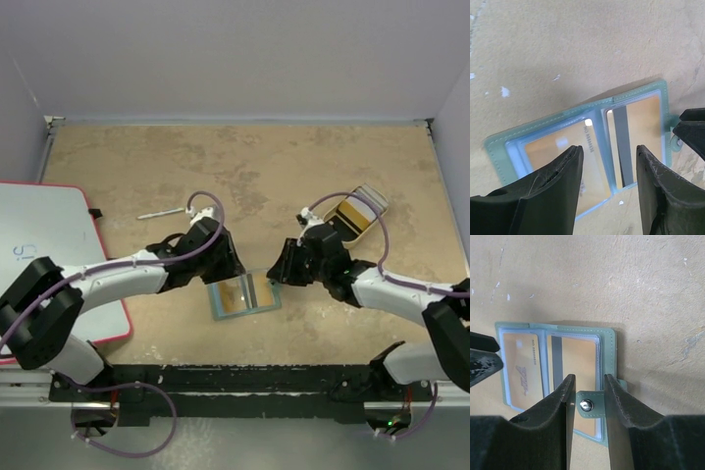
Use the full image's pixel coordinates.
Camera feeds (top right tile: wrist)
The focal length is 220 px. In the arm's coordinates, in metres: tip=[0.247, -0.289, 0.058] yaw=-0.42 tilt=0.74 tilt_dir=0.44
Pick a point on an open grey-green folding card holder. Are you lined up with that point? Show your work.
Open grey-green folding card holder: pixel (597, 123)
Where the gripper would land if lowered vertically: (581, 127)
Error right in the picture ≈ 0.016 m
Error up in the picture ≈ 0.002 m
Picture right, in the arm's axes = (cos(yaw), sin(yaw)) = (cos(-0.42), sin(-0.42)) = (0.913, -0.408)
Picture up, in the arm's axes = (-sin(yaw), cos(yaw)) = (0.408, 0.913)
Move = error right · picture right + error up · picture up = 0.016 · (0.913, -0.408) + 0.002 · (0.408, 0.913) = (0.015, -0.005) m
Target = tip + move = (0.247, -0.289) + (0.015, -0.005) = (0.262, -0.294) m
Length of the move = √(0.015² + (-0.005)²) = 0.016 m
Lined up (within 0.02 m)? 0.016 < 0.02, so yes
